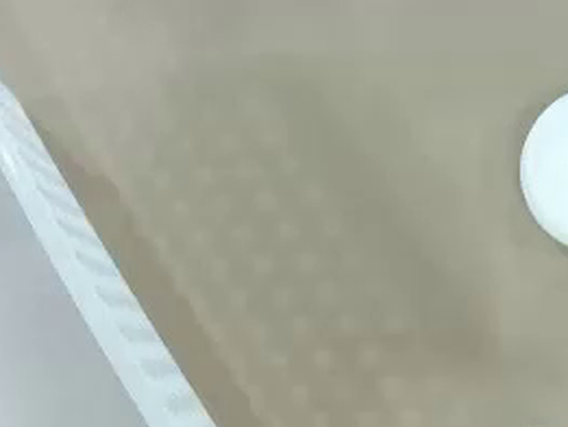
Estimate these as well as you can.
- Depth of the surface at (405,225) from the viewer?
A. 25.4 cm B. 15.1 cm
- A
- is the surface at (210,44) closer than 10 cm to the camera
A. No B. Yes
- A
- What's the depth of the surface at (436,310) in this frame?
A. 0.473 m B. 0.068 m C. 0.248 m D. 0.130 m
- C
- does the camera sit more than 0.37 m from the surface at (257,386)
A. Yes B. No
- B
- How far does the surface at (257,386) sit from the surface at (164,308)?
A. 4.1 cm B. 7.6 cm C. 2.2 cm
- A
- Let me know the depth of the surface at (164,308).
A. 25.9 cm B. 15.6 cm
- A
